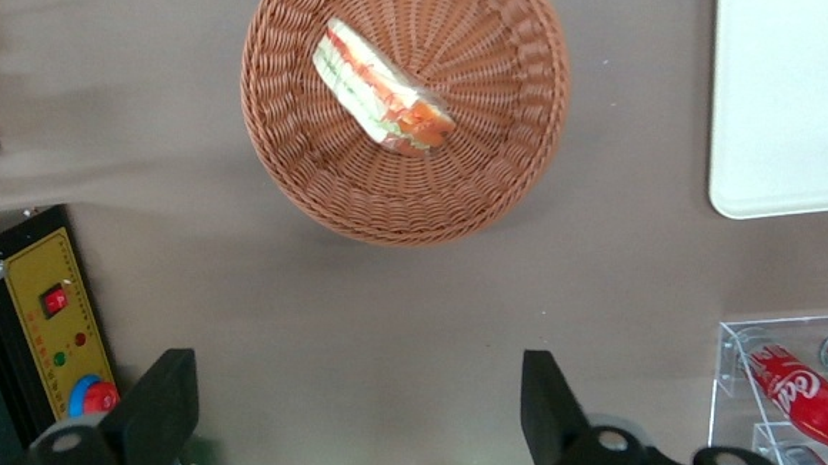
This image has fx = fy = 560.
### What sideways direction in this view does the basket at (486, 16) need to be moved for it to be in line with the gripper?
Left

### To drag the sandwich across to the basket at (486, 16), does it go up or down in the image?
Up

